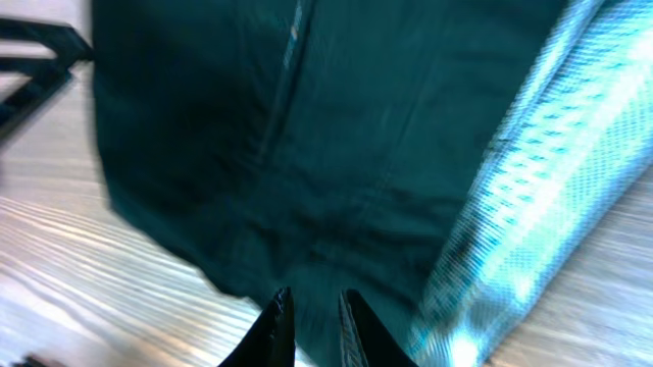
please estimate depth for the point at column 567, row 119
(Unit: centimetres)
Its depth is about 14.0 centimetres.
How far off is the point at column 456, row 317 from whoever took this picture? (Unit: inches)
7.0 inches or so.
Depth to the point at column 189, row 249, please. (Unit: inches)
10.0 inches from the camera.
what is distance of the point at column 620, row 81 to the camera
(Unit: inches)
Somewhere near 5.1 inches.
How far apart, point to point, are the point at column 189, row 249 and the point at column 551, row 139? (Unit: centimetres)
I'd say 24.2 centimetres.
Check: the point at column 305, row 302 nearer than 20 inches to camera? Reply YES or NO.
YES
